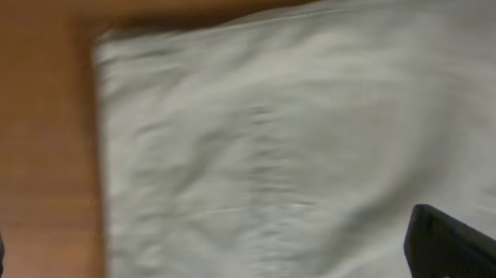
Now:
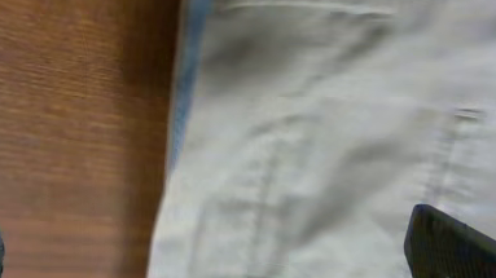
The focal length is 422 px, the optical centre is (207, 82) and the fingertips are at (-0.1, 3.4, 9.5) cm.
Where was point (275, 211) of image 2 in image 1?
[165, 174]
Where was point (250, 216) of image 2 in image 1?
[152, 178]
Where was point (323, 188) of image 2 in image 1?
[189, 158]
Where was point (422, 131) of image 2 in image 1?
[236, 122]
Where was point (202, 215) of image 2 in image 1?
[129, 181]
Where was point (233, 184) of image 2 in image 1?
[140, 162]
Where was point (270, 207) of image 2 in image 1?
[162, 172]
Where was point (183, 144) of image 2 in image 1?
[109, 148]
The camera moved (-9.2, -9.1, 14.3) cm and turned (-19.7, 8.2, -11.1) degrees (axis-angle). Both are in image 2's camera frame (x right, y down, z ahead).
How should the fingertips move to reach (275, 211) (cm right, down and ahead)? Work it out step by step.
In image 1: (165, 174)
Lens distortion: small
Without the rotation = (165, 174) rotated by (19.7, -8.2, 11.1) degrees = (100, 12)
Parallax in y = 12 − 211 = -199 px
Pixels from centre = 12 − 82 = -70 px
Depth = (focal length × move down − pixels from centre × move ahead) / parallax = (422 × (-9.1) − (-70) × 14.3) / (-199) = (-3840.2 − (-1001)) / (-199) = -2839.2 / (-199) = 14.3 cm
Right of the camera = (x − centre x) × depth / focal length = (275 − 207) × 14.3 / 422 = 2.3 cm
Down from the camera = (y − centre y) × depth / focal length = (211 − 82) × 14.3 / 422 = 4.4 cm
Offset = (right, down, depth) − fingertips = (2.3, 4.4, 14.3) − (-0.1, 3.4, 9.5) = (2.4, 1.0, 4.8) cm
Between the fingers? no
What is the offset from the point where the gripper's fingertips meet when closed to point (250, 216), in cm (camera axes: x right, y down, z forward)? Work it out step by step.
In image 1: (152, 178)
Lens distortion: small
Without the rotation = (152, 178) rotated by (19.7, -8.2, 11.1) degrees = (86, 14)
Parallax in y = 14 − 216 = -202 px
Pixels from centre = 14 − 82 = -68 px
Depth = (focal length × move down − pixels from centre × move ahead) / parallax = (422 × (-9.1) − (-68) × 14.3) / (-202) = (-3840.2 − (-972.4)) / (-202) = -2867.8 / (-202) = 14.2 cm
Right of the camera = (x − centre x) × depth / focal length = (250 − 207) × 14.2 / 422 = 1.4 cm
Down from the camera = (y − centre y) × depth / focal length = (216 − 82) × 14.2 / 422 = 4.5 cm
Offset = (right, down, depth) − fingertips = (1.4, 4.5, 14.2) − (-0.1, 3.4, 9.5) = (1.5, 1.1, 4.7) cm
Between the fingers? no
